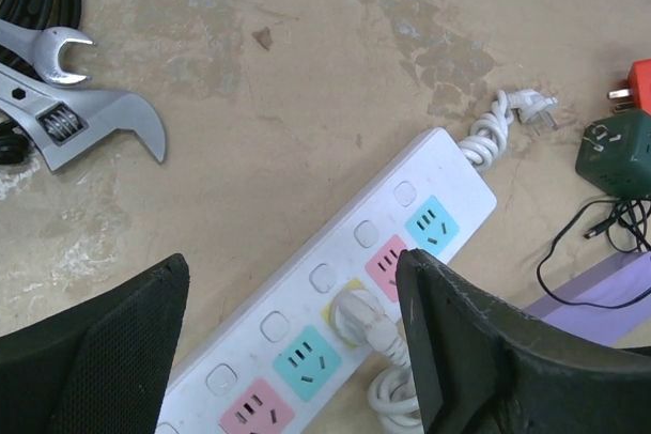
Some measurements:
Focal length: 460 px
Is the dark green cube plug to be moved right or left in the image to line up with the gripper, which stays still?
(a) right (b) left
(b)

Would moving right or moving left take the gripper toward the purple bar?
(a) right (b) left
(a)

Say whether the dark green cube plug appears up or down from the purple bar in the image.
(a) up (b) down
(a)

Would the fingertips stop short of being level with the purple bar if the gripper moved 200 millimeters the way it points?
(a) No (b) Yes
(a)

